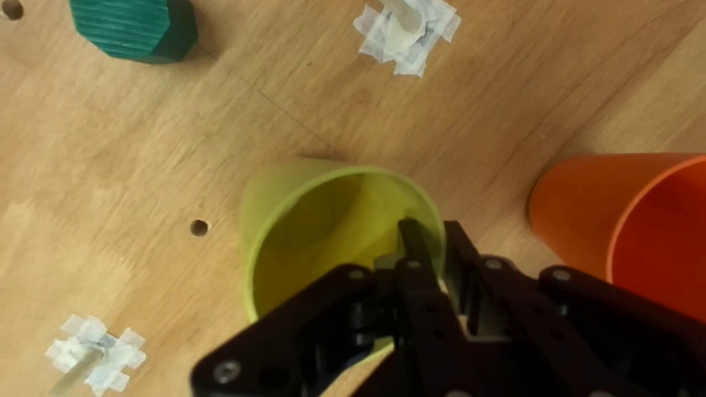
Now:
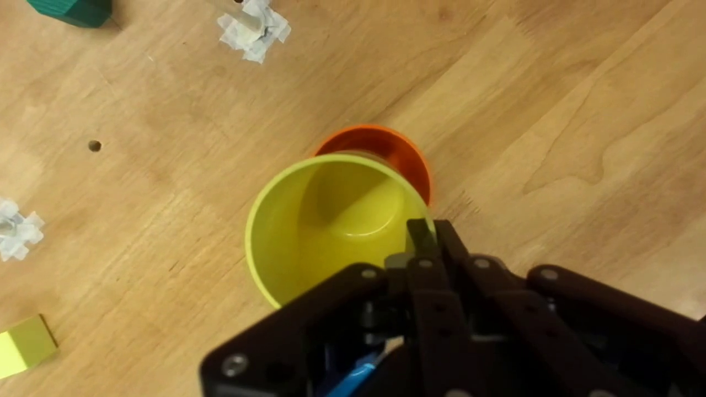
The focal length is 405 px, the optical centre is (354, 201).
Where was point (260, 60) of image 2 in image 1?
[419, 72]
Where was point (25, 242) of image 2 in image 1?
[123, 369]
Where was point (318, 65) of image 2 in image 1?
[501, 66]
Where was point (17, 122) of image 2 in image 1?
[84, 214]
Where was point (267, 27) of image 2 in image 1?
[427, 23]
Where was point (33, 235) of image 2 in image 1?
[132, 357]
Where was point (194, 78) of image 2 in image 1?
[328, 112]
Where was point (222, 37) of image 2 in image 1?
[362, 48]
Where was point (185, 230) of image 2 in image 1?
hidden
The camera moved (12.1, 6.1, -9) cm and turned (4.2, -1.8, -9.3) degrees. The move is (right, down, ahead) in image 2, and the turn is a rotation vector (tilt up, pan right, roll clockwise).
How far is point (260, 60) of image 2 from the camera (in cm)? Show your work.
Match in image 1: (419, 72)
Lens distortion: small
Corrected for the turn = (419, 72) rotated by (-4.2, 1.8, 9.3) degrees = (448, 116)
Parallax in x = 448 - 260 = 188 px
Pixels from centre = 448 - 354 = 94 px
Depth = (focal length × move right - pixels from centre × move ahead) / parallax = (405 × 12.1 - 94 × (-9)) / 188 = (4900.5 - (-846)) / 188 = 5746.5 / 188 = 30.6 cm
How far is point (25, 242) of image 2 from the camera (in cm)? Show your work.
Match in image 1: (123, 369)
Lens distortion: small
Corrected for the turn = (123, 369) rotated by (-4.2, 1.8, 9.3) degrees = (106, 362)
Parallax in y = 362 - 242 = 120 px
Pixels from centre = 362 - 201 = 161 px
Depth = (focal length × move down - pixels from centre × move ahead) / parallax = (405 × 6.1 - 161 × (-9)) / 120 = (2470.5 - (-1449)) / 120 = 3919.5 / 120 = 32.7 cm
